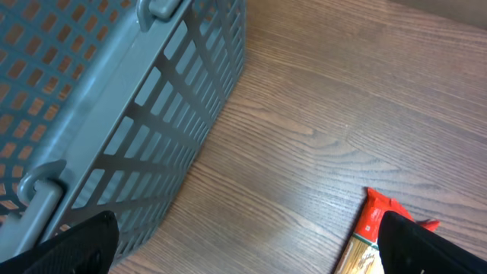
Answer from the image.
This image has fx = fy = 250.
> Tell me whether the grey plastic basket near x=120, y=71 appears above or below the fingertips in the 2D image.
Above
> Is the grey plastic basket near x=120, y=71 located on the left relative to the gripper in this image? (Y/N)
Y
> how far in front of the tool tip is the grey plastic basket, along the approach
About 0.06 metres
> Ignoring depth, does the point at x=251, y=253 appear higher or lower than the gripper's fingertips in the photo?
Lower
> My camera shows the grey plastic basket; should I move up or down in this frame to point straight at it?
Up
